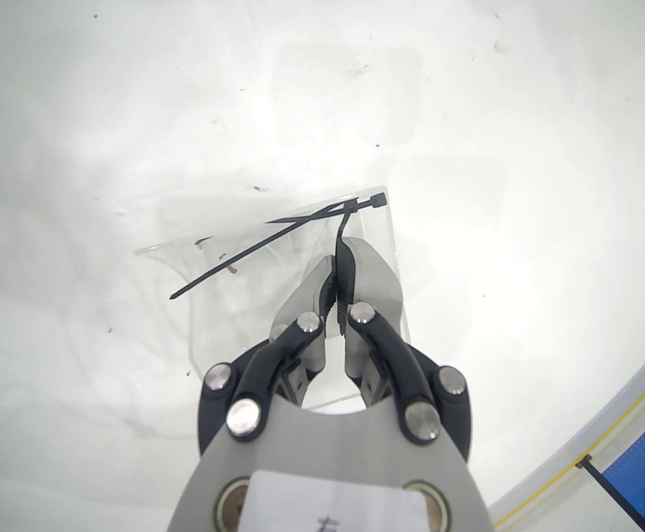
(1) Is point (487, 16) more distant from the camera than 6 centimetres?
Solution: yes
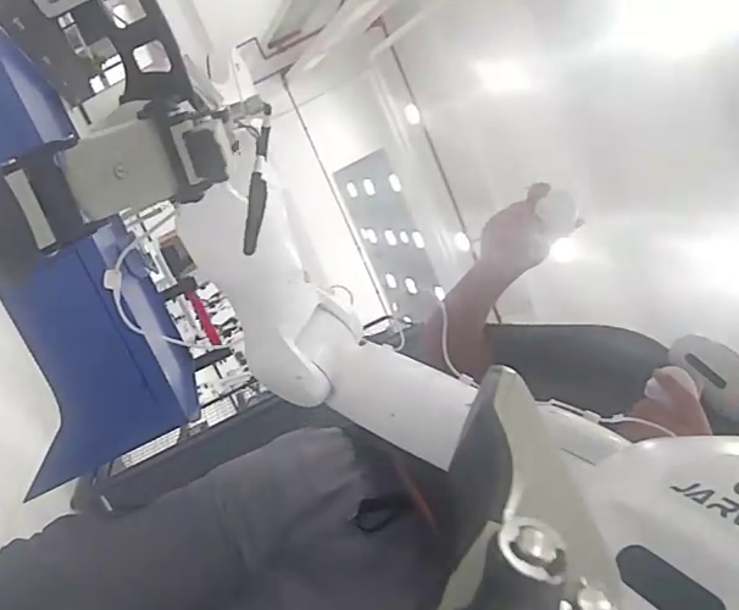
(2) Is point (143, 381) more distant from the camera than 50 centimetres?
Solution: yes
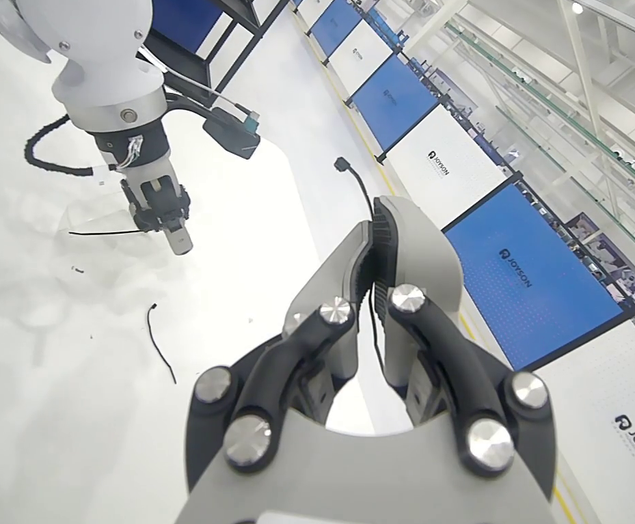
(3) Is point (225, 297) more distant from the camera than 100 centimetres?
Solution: no
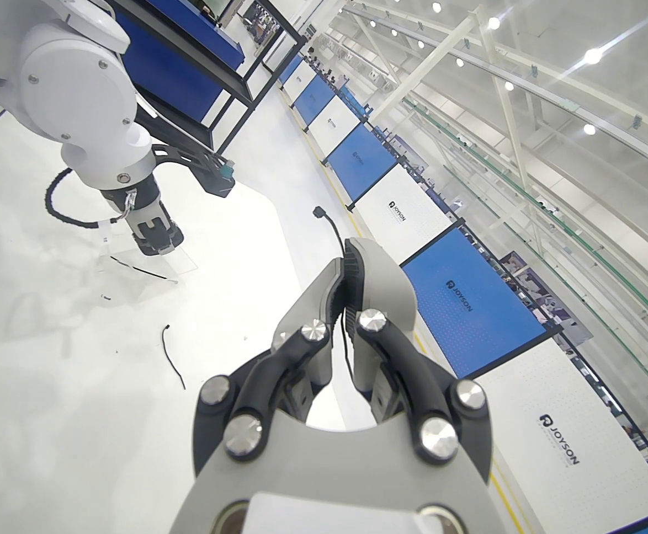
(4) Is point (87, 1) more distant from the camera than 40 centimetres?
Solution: no
